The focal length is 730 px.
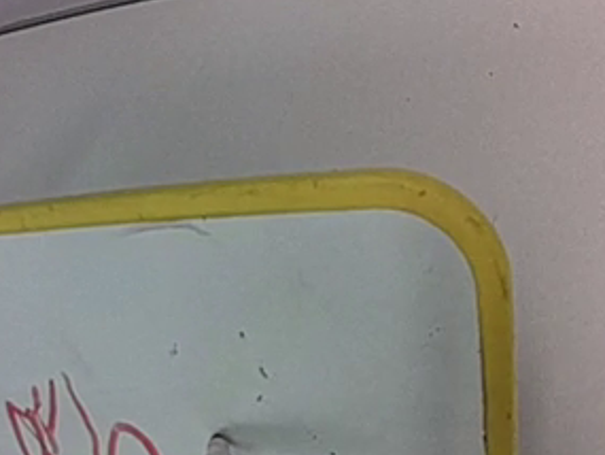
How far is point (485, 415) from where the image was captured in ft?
0.419

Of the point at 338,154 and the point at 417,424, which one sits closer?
the point at 417,424

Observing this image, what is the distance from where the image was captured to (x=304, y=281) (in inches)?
5.11

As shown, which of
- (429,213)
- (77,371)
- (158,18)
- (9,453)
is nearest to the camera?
(429,213)

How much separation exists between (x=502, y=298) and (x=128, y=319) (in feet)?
0.253

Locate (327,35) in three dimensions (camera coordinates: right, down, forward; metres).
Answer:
(0.020, -0.144, 0.538)

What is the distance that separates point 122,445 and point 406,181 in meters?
0.099

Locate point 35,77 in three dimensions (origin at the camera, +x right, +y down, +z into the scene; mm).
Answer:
(-250, -148, 658)

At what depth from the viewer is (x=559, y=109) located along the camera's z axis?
41.4cm

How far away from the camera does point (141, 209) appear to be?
0.447ft

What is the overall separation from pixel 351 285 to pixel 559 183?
0.286 metres

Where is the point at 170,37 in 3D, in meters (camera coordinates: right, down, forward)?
(-0.110, -0.166, 0.613)

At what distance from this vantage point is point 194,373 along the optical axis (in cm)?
14.9

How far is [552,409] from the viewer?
300mm

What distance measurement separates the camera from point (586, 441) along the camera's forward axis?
0.285m

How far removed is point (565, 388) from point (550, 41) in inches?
9.83

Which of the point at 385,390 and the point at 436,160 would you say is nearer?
the point at 385,390

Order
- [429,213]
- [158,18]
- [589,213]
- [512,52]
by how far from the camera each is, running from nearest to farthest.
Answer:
[429,213], [589,213], [512,52], [158,18]

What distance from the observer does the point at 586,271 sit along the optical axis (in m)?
0.339

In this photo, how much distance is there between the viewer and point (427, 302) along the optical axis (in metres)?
0.123

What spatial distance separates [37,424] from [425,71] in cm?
36.7

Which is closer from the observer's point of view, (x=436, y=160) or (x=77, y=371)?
(x=77, y=371)

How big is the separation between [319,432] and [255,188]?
52mm
